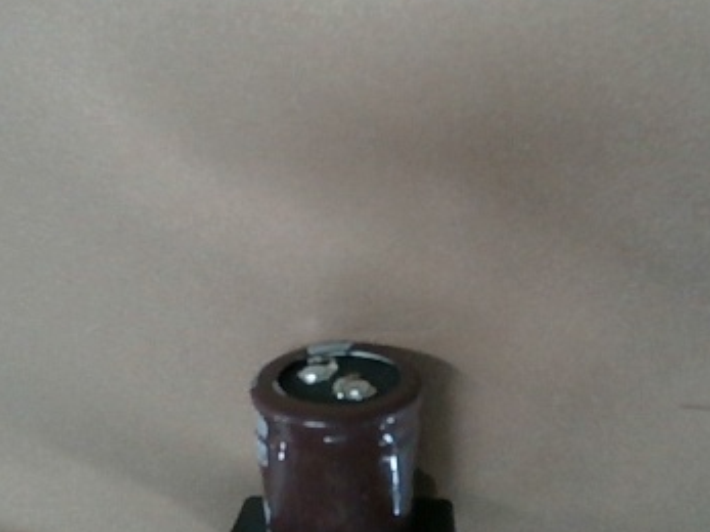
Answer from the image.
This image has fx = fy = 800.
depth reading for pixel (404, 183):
0.14 m
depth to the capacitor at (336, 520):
0.13 m
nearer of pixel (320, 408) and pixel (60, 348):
pixel (320, 408)
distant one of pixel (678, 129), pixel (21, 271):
pixel (21, 271)
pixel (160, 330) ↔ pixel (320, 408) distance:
0.04 m
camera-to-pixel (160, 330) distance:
0.16 m
